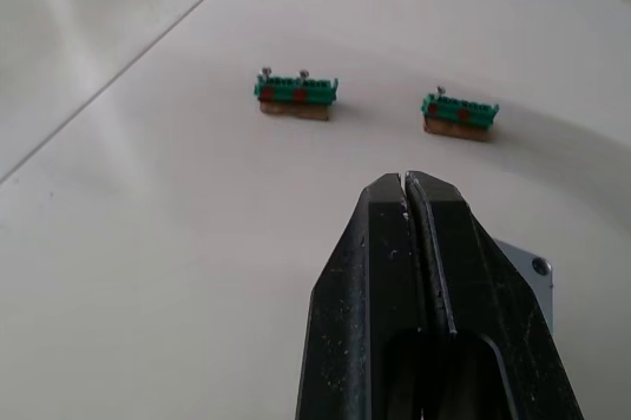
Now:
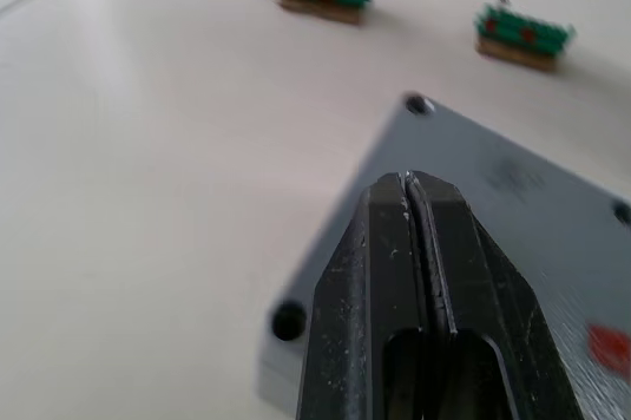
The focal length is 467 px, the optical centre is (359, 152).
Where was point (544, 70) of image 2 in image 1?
[480, 140]
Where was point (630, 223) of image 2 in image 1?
[545, 274]
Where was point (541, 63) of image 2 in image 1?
[477, 135]
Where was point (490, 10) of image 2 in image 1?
[430, 96]
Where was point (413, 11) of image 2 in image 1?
[370, 101]
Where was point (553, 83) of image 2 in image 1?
[489, 150]
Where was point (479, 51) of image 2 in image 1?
[426, 130]
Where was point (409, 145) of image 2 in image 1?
hidden
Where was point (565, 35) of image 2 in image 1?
[493, 112]
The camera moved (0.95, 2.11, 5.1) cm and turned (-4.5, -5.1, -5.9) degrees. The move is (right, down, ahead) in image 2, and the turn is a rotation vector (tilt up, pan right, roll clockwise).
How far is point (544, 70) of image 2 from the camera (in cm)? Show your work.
Same point in image 1: (480, 140)
Lens distortion: small
Without the rotation = (480, 140) rotated by (4.5, 5.1, 5.9) degrees = (529, 117)
Parallax in y = 117 − 70 = 47 px
Pixels from centre = 117 − 152 = -35 px
Depth = (focal length × move down − pixels from centre × move ahead) ÷ parallax = (467 × 2.11 − (-35) × 5.1) ÷ 47 = (985.37 − (-178.5)) ÷ 47 = 1163.87 ÷ 47 = 24.8 cm
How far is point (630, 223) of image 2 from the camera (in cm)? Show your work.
Same point in image 1: (545, 274)
Lens distortion: small
Without the rotation = (545, 274) rotated by (4.5, 5.1, 5.9) degrees = (579, 260)
Parallax in x = 579 − 630 = -51 px
Pixels from centre = 579 − 359 = 220 px
Depth = (focal length × move right − pixels from centre × move ahead) ÷ parallax = (467 × 0.95 − 220 × 5.1) ÷ (-51) = (443.65 − 1122) ÷ (-51) = -678.35 ÷ (-51) = 13.3 cm
